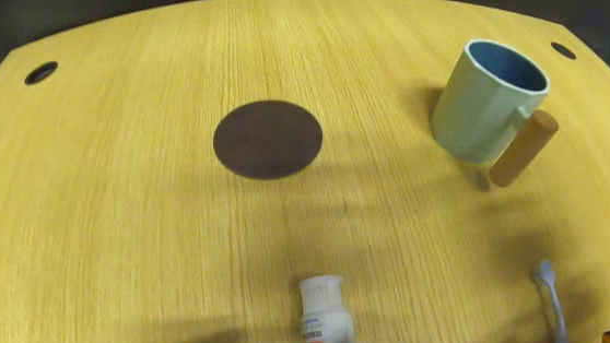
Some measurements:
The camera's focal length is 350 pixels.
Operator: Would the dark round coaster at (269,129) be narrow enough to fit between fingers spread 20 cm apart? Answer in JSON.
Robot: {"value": true}
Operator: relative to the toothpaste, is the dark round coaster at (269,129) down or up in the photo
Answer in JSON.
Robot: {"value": "up"}
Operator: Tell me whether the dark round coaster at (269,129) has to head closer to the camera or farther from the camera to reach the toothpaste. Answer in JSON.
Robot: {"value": "closer"}
